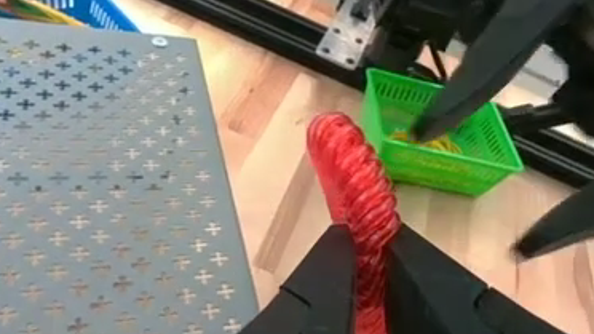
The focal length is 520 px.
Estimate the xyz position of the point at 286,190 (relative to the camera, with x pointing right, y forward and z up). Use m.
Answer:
(-0.008, 0.449, -0.020)

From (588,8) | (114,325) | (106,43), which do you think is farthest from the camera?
(106,43)

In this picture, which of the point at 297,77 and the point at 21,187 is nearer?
the point at 21,187

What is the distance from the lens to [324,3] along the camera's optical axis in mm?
691

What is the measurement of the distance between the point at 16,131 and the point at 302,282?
0.648 ft

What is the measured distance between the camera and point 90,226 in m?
0.208

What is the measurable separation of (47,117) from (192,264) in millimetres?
99

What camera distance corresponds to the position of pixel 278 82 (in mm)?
553

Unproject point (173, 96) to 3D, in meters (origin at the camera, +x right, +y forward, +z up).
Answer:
(-0.064, 0.274, 0.037)

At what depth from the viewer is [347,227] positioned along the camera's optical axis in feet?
0.332

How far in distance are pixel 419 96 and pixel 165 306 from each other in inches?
16.20

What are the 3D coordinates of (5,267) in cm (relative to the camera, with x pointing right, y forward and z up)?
(-10.2, 18.7, -3.5)

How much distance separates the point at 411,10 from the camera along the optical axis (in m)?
0.522

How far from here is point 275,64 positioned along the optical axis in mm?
573

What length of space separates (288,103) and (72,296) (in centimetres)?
37.1

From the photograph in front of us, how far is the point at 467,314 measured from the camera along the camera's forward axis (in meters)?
0.066

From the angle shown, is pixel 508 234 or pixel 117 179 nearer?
pixel 117 179

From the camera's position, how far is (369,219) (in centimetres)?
9.6

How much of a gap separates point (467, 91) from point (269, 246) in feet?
1.012

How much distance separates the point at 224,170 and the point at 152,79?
71mm

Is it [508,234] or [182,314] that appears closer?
[182,314]

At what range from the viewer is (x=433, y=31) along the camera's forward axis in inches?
21.48

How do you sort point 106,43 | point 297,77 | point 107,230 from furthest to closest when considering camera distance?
point 297,77 → point 106,43 → point 107,230
